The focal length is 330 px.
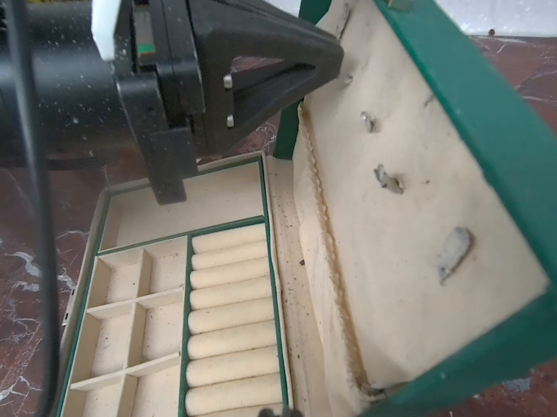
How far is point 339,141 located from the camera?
0.207 m

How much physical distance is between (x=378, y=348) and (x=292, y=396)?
71 millimetres

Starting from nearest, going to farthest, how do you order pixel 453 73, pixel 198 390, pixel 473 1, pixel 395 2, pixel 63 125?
pixel 453 73 → pixel 395 2 → pixel 63 125 → pixel 198 390 → pixel 473 1

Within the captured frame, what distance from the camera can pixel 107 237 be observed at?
0.984ft

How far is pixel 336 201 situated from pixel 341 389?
10.0 centimetres

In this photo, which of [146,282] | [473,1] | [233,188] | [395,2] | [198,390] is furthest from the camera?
[473,1]

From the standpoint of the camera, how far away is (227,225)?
0.907 ft

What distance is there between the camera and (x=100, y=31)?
0.412 feet

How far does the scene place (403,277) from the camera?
13.3cm

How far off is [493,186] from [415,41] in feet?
0.179

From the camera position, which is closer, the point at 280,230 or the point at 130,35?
the point at 130,35

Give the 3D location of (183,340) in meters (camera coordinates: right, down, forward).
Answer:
(-0.065, 0.085, 0.223)

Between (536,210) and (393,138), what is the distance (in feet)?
0.288

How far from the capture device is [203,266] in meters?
0.261

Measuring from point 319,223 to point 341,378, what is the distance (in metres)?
0.090

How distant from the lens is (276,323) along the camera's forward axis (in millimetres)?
219

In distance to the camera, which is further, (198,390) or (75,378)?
(75,378)

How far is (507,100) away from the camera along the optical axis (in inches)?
3.38

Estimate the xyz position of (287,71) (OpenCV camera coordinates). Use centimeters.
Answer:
(0.5, -6.7, 18.1)

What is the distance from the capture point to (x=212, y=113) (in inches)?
6.16

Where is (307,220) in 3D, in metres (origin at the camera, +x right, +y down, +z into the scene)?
(0.021, 0.009, 0.244)

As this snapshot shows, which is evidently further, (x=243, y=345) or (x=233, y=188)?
(x=233, y=188)

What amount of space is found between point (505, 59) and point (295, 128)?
302 millimetres
